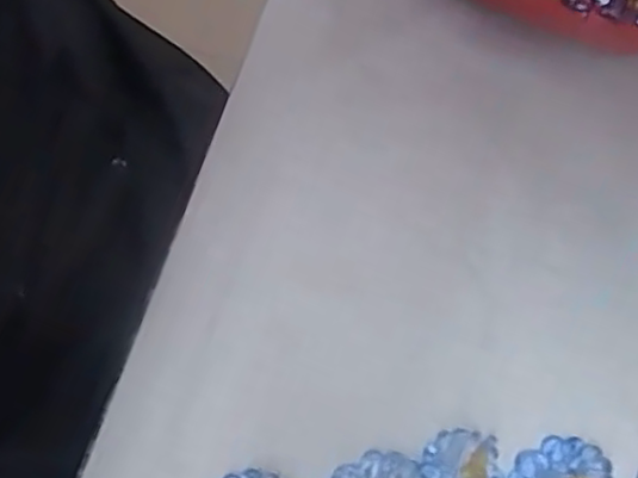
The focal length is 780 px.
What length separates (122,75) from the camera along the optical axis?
16.08 inches

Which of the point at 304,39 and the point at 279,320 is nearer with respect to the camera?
the point at 279,320

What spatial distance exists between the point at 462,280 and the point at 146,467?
136mm

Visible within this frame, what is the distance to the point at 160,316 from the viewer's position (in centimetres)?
29.3

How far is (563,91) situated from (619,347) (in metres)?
0.110

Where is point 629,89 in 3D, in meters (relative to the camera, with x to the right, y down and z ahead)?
(0.133, -0.064, 0.330)

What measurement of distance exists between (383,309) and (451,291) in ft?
0.090

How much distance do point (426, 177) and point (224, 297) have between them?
9.4cm

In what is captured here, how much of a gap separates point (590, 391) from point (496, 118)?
0.117 metres

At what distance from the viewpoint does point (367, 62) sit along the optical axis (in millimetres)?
331

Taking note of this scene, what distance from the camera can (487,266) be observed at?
30.4 centimetres

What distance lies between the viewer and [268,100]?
322 millimetres

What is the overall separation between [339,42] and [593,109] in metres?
0.111

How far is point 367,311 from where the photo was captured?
29.7 cm

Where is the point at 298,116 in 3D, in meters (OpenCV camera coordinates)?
(-0.008, -0.050, 0.321)

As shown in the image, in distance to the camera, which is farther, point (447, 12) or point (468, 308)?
point (447, 12)

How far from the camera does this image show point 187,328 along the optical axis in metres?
0.292

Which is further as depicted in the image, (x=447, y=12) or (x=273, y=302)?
(x=447, y=12)

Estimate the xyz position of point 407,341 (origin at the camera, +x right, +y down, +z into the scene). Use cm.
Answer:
(3.3, 3.9, 29.3)

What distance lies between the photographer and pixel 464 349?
29.1cm

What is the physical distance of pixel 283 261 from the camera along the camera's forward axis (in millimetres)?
302
